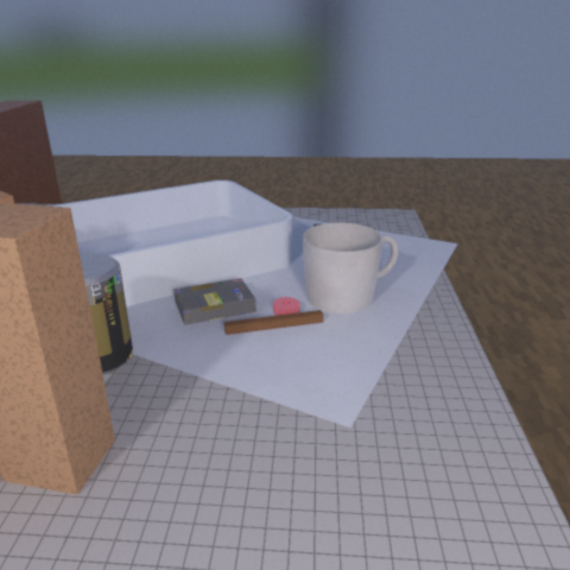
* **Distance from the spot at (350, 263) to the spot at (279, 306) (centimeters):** 10.2
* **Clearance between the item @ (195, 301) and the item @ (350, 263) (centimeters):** 6.9
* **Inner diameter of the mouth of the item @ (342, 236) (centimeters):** 9.5
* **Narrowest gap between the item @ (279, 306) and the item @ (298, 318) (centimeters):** 1.0
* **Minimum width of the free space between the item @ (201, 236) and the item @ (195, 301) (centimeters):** 2.1
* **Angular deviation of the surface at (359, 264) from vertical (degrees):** 2
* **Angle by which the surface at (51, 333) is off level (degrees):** 90
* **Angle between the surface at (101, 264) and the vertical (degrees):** 90
